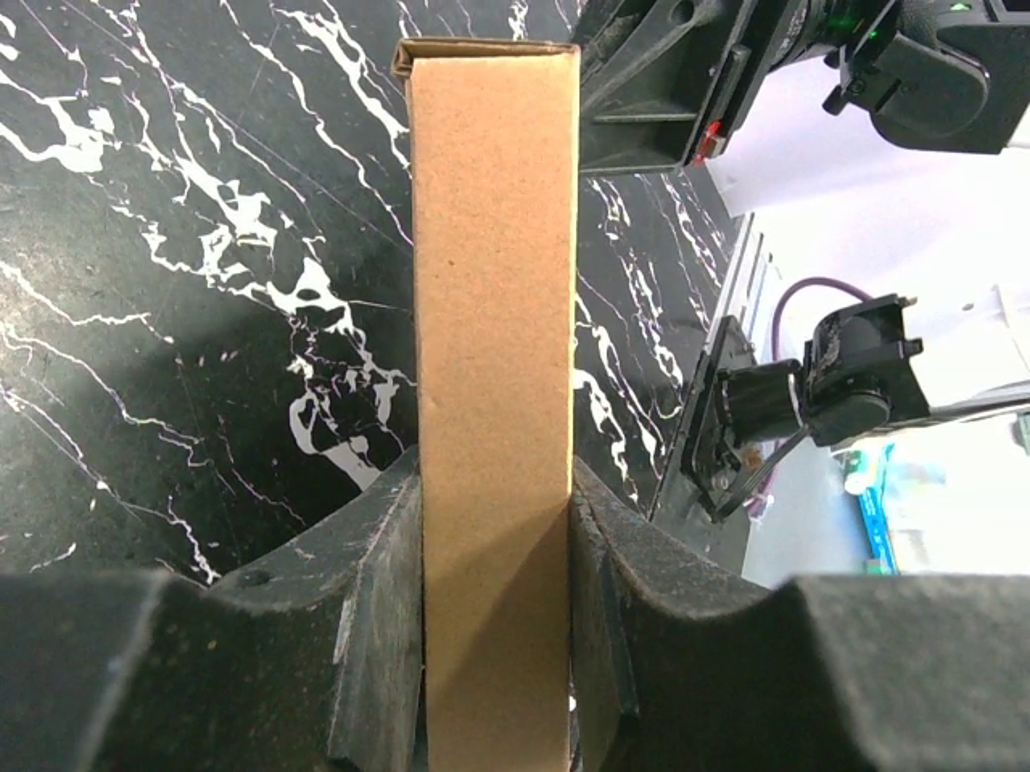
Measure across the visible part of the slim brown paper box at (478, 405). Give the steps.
Real size ≈ 2.7 cm
Endpoints: (420, 405), (570, 405)
Apparent size = 570 − 420 = 150 px
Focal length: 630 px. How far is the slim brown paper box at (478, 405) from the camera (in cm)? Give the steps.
Distance from the camera = focal length × real size / apparent size = 630 × 2.7 / 150 = 11.3 cm
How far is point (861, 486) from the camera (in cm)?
81.2
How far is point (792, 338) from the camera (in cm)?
74.4
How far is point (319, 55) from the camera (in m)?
0.264
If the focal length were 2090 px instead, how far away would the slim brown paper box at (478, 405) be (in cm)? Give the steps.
Distance from the camera = focal length × real size / apparent size = 2090 × 2.7 / 150 = 37.6 cm
